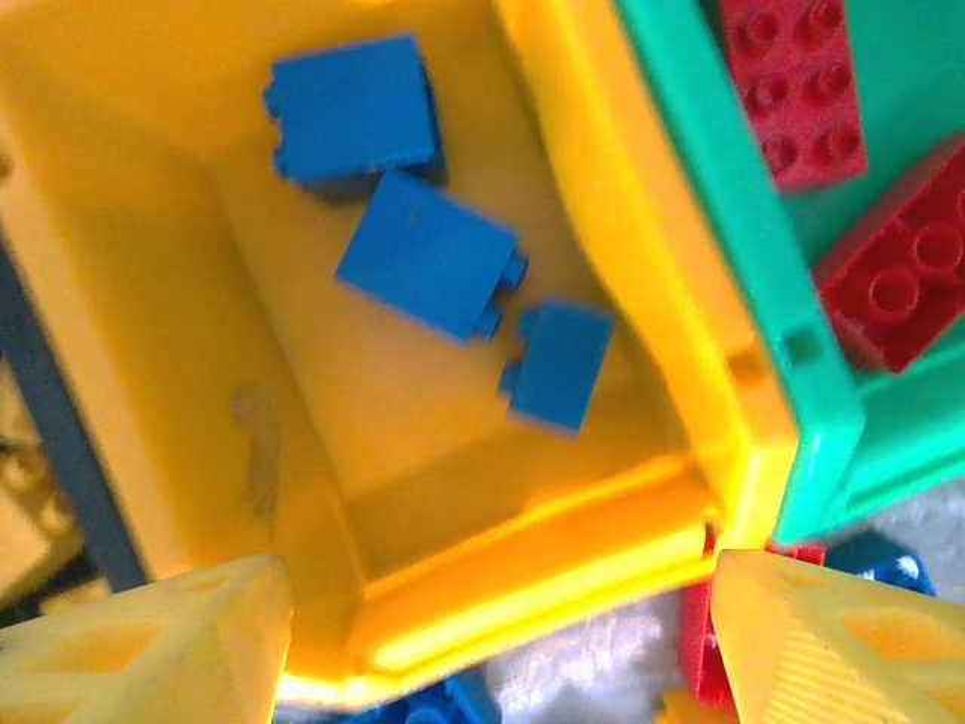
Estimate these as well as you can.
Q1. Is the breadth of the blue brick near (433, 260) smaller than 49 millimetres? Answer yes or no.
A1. Yes

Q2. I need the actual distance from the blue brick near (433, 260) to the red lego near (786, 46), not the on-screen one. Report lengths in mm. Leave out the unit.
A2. 109

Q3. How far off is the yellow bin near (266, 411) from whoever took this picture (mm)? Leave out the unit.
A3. 159

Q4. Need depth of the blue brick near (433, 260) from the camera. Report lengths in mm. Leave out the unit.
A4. 150

